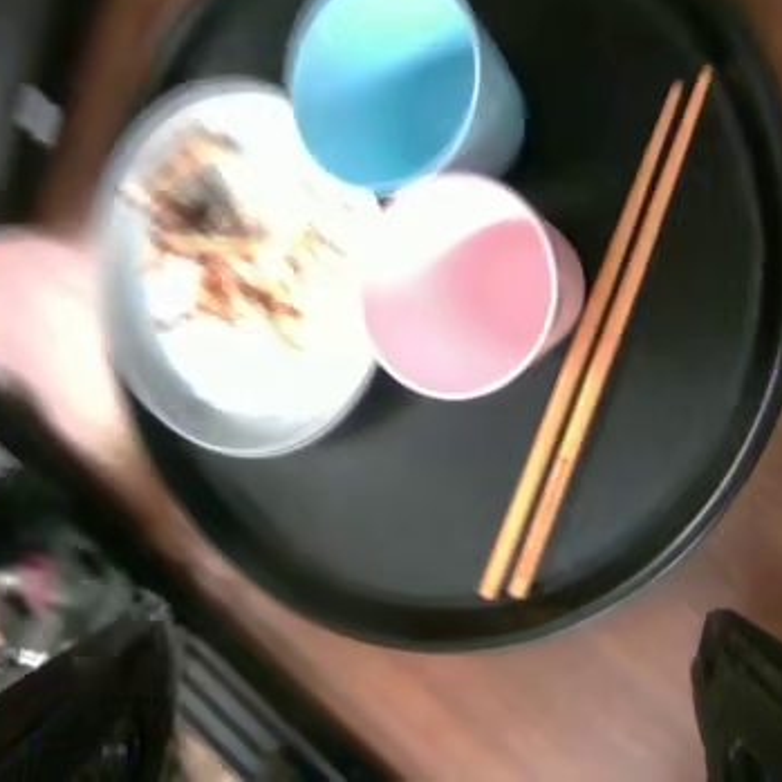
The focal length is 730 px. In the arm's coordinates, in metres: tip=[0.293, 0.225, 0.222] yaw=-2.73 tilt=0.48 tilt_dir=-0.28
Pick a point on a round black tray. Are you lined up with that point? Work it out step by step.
Round black tray: at (355, 523)
Spot straight below the gripper: (638, 390)
Error right in the image ≈ -0.142 m
Error up in the image ≈ -0.080 m
Image right, in the arm's axes = (cos(yaw), sin(yaw)) = (cos(-2.73), sin(-2.73)) = (-0.916, -0.400)
Image up, in the arm's axes = (-sin(yaw), cos(yaw)) = (0.400, -0.916)
Move = error right × image right + error up × image up = -0.142 × (-0.916, -0.400) + (-0.080) × (0.400, -0.916) = (0.098, 0.130) m
Target = tip + move = (0.293, 0.225) + (0.098, 0.130) = (0.391, 0.355) m
Distance to move = √(0.098² + 0.130²) = 0.163 m
Lined up (within 0.02 m)? 0.163 ≥ 0.02, so no
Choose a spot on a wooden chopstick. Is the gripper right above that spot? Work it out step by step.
Wooden chopstick: at (588, 399)
Spot straight below the gripper: (638, 390)
Error right in the image ≈ -0.021 m
Error up in the image ≈ -0.005 m
Image right, in the arm's axes = (cos(yaw), sin(yaw)) = (cos(-2.73), sin(-2.73)) = (-0.916, -0.400)
Image up, in the arm's axes = (-sin(yaw), cos(yaw)) = (0.400, -0.916)
Move = error right × image right + error up × image up = -0.021 × (-0.916, -0.400) + (-0.005) × (0.400, -0.916) = (0.017, 0.013) m
Target = tip + move = (0.293, 0.225) + (0.017, 0.013) = (0.310, 0.238) m
Distance to move = √(0.017² + 0.013²) = 0.021 m
Lined up (within 0.02 m)? 0.021 ≥ 0.02, so no
